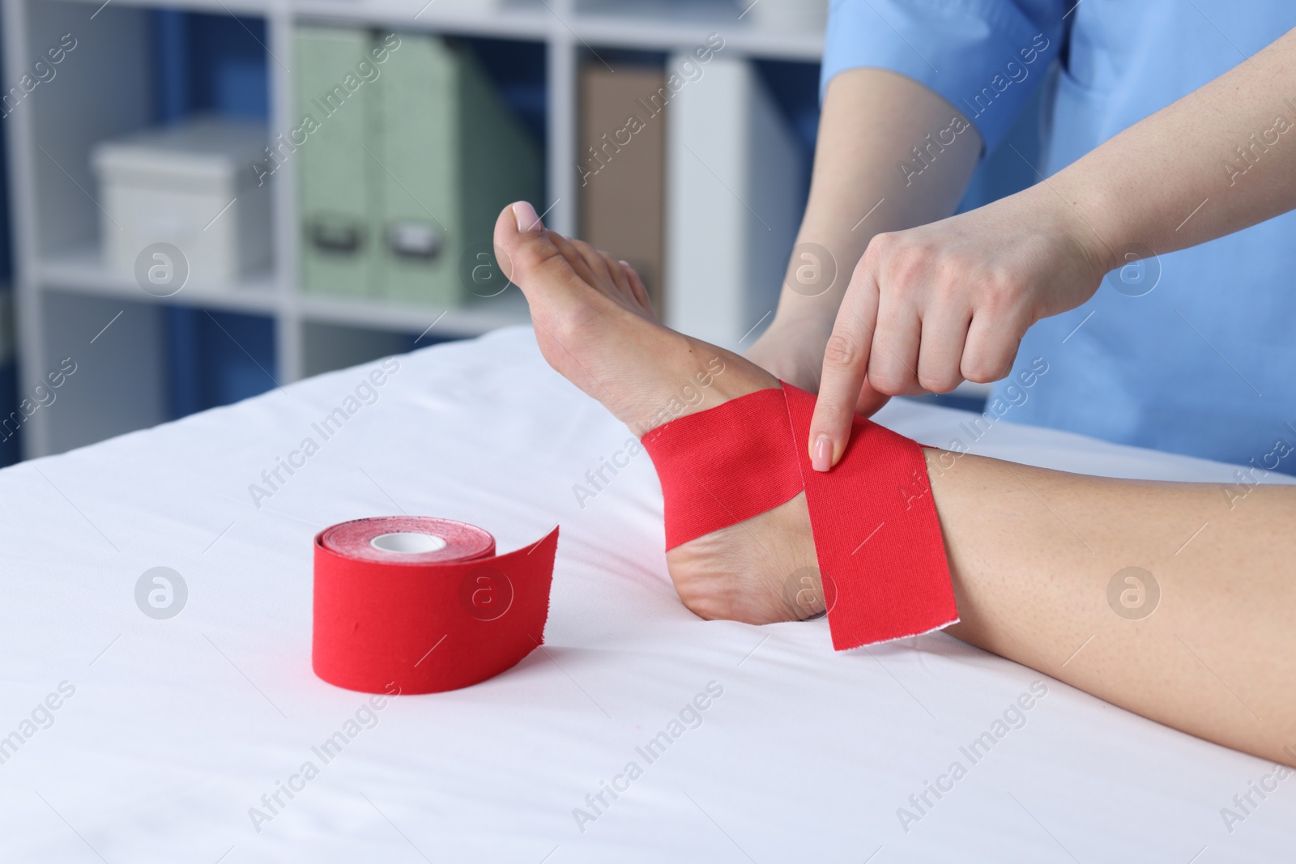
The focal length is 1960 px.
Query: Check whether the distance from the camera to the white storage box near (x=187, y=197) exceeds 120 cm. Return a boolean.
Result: True
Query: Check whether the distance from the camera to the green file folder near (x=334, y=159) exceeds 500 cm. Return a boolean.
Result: False
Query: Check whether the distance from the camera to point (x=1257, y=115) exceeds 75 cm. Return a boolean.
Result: True
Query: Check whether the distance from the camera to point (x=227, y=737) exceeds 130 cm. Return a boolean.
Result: False
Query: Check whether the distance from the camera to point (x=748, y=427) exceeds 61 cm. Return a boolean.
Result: True
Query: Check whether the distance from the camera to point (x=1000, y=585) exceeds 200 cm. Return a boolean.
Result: False
